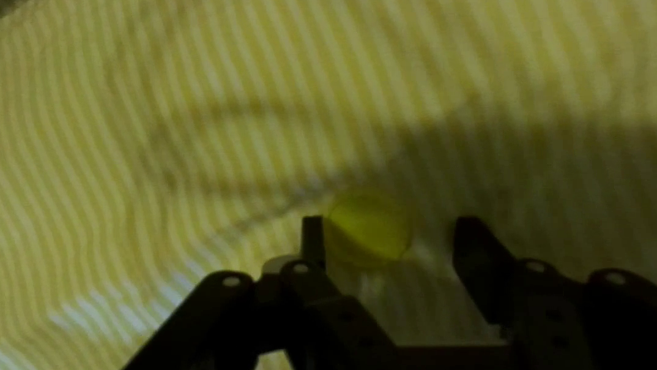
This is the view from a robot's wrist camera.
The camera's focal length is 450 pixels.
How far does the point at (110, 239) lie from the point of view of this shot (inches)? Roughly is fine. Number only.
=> 8
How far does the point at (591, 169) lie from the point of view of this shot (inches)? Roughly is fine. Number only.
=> 6
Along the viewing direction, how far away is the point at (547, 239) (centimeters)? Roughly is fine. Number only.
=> 15
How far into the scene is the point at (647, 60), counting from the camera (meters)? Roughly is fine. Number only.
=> 0.14
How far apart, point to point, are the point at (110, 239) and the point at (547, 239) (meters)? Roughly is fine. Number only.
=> 0.17
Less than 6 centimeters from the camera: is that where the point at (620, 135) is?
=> No.
